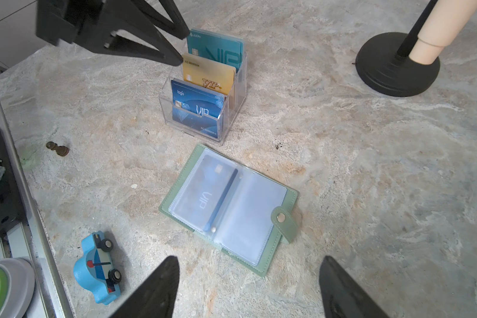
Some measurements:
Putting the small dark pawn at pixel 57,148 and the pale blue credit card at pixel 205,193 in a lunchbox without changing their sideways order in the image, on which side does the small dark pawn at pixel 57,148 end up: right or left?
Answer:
left
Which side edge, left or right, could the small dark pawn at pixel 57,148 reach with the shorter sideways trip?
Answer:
left
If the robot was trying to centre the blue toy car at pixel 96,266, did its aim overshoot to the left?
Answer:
no
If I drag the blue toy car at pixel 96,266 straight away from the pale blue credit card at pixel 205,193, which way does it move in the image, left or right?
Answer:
left
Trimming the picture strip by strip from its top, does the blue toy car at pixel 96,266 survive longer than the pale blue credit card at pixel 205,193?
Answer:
yes
